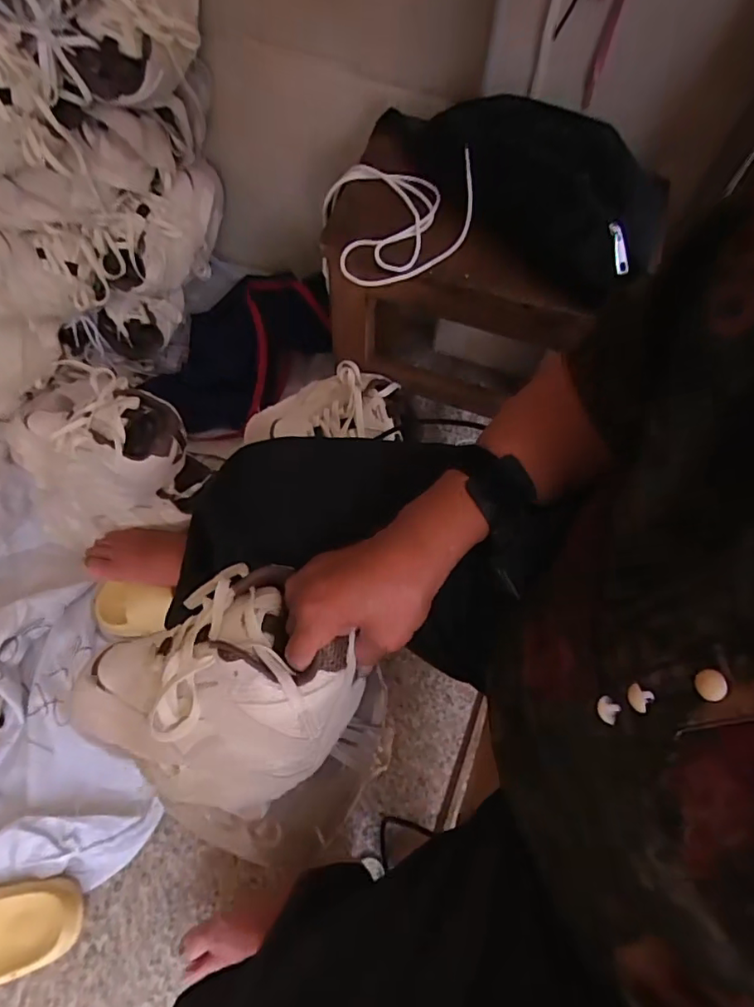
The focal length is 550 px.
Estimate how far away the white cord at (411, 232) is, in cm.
54.8
